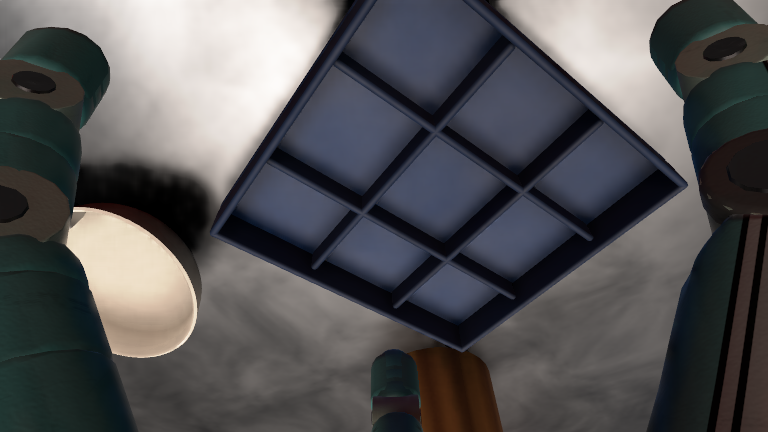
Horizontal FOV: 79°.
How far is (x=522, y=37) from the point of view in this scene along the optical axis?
14.7cm

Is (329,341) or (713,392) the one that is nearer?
(713,392)

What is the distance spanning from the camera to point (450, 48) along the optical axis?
16.1 centimetres

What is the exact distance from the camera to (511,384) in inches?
11.90

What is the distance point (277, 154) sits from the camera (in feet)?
0.587

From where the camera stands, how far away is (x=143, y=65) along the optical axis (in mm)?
168

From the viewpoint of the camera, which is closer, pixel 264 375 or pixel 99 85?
pixel 99 85

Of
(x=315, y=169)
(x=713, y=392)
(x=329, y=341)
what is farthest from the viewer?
(x=329, y=341)

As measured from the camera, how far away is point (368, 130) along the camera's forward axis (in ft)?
0.590

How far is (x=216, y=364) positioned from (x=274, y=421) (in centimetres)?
7.2

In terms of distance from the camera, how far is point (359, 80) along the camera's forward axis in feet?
0.512

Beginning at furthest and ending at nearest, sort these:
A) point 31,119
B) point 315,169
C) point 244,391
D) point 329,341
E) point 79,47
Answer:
point 244,391 > point 329,341 > point 315,169 > point 79,47 > point 31,119

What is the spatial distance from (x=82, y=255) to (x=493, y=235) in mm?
187

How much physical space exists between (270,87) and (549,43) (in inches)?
4.03

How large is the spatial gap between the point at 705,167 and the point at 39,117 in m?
0.109

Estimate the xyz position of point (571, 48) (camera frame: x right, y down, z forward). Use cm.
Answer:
(6.7, -6.0, 16.9)

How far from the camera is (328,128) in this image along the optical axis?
179 mm

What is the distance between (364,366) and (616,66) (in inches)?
8.23

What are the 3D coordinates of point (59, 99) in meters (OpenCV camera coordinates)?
(-0.060, -0.022, 0.087)

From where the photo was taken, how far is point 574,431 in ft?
1.125

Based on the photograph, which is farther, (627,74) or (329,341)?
(329,341)

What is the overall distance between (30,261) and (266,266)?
17.2 cm

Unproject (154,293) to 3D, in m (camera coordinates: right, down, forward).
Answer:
(-0.108, 0.036, 0.220)
